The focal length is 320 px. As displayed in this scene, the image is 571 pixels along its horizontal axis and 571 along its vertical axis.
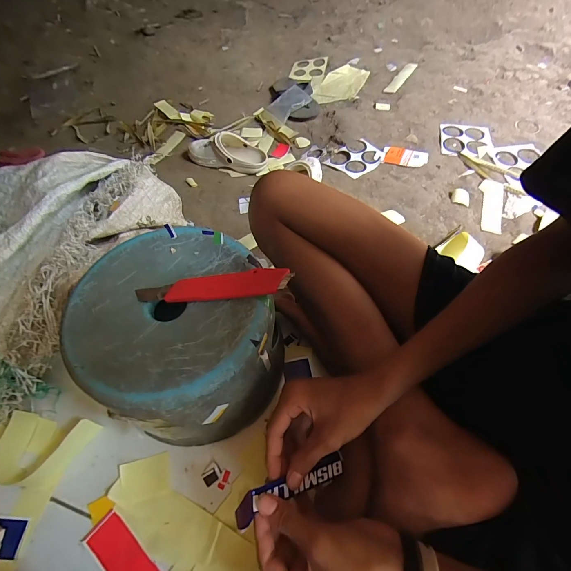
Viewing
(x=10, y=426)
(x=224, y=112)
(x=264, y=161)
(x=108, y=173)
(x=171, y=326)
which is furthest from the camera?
(x=224, y=112)

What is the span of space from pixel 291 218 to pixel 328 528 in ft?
1.148

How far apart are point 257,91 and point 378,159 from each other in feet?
1.931

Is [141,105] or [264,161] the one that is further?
[141,105]

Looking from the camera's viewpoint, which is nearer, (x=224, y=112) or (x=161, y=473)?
(x=161, y=473)

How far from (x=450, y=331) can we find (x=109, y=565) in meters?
0.461

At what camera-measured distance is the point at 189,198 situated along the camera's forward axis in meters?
0.861

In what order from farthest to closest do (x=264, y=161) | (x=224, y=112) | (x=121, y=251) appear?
(x=224, y=112) > (x=264, y=161) > (x=121, y=251)

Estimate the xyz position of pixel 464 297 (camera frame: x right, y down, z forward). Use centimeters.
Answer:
(19.9, 1.4, 35.9)

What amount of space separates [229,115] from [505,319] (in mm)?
1098

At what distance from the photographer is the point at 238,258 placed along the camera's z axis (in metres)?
0.379

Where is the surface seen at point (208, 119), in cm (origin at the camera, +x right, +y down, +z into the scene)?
(-26.1, -56.2, 109.6)

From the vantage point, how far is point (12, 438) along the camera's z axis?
0.427 metres

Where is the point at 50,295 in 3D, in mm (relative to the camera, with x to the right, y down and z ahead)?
(-318, 13, 430)

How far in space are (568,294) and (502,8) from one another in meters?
1.606

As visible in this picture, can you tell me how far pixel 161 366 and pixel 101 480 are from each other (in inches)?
8.62

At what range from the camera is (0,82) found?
1.296m

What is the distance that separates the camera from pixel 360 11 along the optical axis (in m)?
1.419

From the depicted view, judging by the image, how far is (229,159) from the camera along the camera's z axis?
917mm

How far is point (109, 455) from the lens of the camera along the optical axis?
0.418 meters

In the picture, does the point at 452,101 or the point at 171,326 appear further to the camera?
the point at 452,101

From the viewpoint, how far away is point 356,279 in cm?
42.8

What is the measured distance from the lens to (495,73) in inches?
41.60
